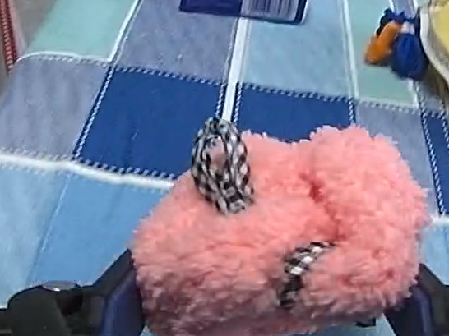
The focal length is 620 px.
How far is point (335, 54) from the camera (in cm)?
34.0
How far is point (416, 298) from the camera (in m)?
0.11
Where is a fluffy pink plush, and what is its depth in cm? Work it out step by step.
Location: (345, 189)
Endpoints: (137, 273), (424, 194)
Size in pixels = sqrt((424 - 137)^2 + (273 - 194)^2) = 298 px
Physical size ≈ 6.1 cm
Depth = focal length * physical size / size in pixels = 620 * 6.1 / 298 = 12.7 cm
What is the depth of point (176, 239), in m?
0.12
